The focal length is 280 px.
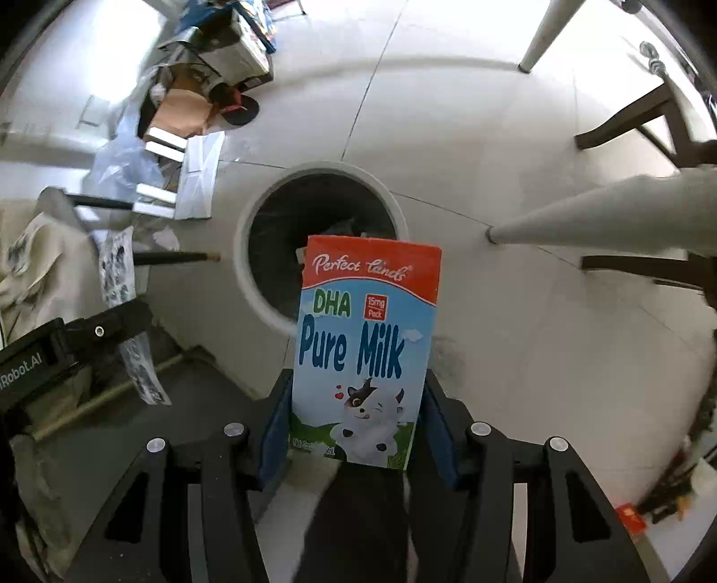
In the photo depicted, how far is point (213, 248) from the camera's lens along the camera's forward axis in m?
0.681

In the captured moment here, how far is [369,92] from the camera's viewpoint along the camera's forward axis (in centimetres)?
56.3

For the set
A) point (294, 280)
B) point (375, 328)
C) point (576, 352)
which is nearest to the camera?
point (375, 328)

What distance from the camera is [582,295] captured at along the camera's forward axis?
1.827ft

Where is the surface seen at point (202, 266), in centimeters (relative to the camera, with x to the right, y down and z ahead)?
(-43.9, -11.2, 69.4)

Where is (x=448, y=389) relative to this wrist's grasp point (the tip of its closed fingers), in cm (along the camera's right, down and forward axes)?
(22.9, 17.3, 51.5)

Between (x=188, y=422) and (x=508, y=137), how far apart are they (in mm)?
1044

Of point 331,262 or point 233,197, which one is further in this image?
point 233,197

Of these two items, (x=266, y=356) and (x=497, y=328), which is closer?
(x=497, y=328)

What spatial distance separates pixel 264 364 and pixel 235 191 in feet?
1.561

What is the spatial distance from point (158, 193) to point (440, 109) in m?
0.783

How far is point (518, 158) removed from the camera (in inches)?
21.12

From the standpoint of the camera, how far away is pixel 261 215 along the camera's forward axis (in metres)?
0.396

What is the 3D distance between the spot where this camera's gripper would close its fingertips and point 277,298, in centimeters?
33.3

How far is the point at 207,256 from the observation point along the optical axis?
624 millimetres

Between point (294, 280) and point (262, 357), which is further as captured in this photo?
point (262, 357)

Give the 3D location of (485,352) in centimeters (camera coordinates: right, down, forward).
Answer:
(31.6, 11.6, 61.8)

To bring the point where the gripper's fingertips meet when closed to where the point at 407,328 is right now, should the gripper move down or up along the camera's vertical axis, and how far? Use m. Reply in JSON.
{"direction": "up", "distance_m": 0.029}

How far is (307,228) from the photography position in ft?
1.740

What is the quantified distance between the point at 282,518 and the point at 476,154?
1.030 meters

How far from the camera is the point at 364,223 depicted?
548 millimetres

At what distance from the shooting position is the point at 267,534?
46.5 cm

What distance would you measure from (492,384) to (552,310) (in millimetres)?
250

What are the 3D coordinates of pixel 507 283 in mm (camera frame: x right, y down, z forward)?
(361, -52, 588)

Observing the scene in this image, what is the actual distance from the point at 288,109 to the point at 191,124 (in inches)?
11.99

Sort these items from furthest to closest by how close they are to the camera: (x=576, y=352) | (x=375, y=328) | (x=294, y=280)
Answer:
(x=576, y=352) → (x=294, y=280) → (x=375, y=328)

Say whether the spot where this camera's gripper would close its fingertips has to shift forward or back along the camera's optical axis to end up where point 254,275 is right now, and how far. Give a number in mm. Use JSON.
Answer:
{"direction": "forward", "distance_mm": 277}
